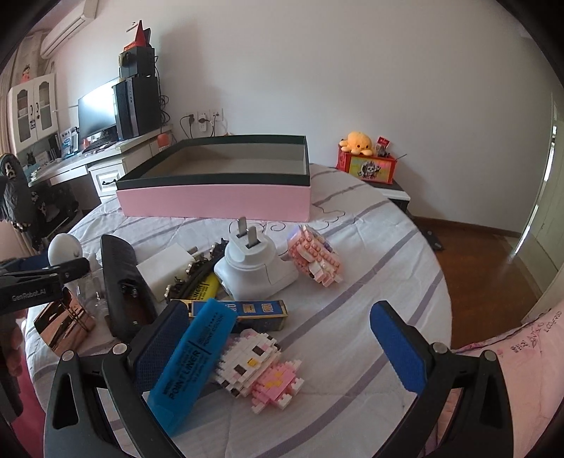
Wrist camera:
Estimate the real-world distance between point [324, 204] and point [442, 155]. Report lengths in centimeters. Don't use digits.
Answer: one hundred fifty-four centimetres
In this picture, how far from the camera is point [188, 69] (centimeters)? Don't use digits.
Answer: ninety-six centimetres
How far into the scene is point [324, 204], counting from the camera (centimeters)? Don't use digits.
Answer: twenty-nine centimetres
